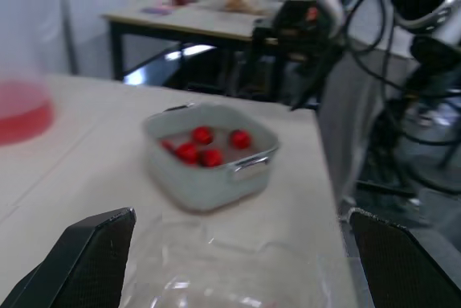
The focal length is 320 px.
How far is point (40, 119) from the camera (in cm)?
50.1
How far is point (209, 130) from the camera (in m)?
0.468
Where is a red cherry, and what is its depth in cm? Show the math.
Pixel: (201, 134)
Endpoints: (192, 135), (213, 135)
Size in pixels = 213 − 192 = 21 px
Real size ≈ 3.0 cm
Depth = focal length × real size ÷ size in pixels = 320 × 3.0 ÷ 21 = 45.7 cm
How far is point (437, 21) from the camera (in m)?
0.338
